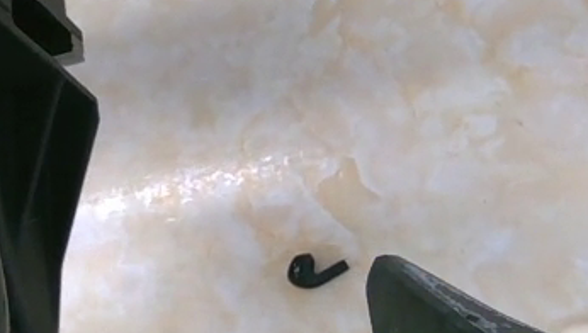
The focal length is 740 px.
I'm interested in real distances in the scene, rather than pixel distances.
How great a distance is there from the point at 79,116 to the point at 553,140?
0.905 feet

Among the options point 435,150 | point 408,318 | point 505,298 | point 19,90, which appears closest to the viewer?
point 408,318

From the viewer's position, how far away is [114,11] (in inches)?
18.52

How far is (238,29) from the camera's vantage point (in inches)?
17.84

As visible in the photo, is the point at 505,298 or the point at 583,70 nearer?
the point at 505,298

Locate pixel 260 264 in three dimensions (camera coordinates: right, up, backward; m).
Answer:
(-0.019, -0.053, -0.400)

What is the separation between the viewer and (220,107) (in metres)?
0.44

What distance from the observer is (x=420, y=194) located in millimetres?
403

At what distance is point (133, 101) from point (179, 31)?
0.05 meters

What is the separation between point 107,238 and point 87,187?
0.118 feet

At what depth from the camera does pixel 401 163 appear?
16.16 inches

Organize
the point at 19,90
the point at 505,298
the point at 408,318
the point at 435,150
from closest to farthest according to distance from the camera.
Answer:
the point at 408,318, the point at 19,90, the point at 505,298, the point at 435,150

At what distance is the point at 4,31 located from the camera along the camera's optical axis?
166 millimetres

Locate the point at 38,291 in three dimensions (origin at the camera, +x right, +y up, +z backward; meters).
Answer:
(-0.069, -0.034, -0.191)

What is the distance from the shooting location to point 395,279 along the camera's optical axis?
13.9 cm

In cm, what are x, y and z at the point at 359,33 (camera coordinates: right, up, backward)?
(3.6, 7.8, -44.2)

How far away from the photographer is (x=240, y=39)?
0.45 m

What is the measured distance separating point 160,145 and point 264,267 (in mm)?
98

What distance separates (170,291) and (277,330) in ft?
0.20

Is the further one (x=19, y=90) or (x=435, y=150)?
(x=435, y=150)

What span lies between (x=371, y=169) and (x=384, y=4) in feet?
0.34

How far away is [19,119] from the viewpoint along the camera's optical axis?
0.19 meters

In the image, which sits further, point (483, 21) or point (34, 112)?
point (483, 21)
